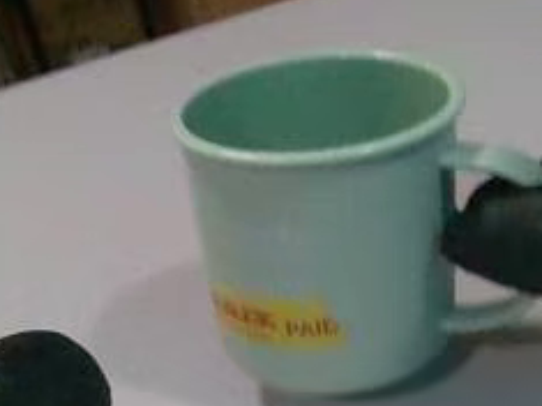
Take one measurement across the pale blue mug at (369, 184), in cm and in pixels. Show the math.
True size ≈ 11.0 cm
Endpoints: (343, 54), (409, 375)
Apparent size = √((409 - 343)² + (375 - 54)²) = 328 px
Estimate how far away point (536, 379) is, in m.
0.292
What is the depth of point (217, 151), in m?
0.260
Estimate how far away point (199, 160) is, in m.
0.266
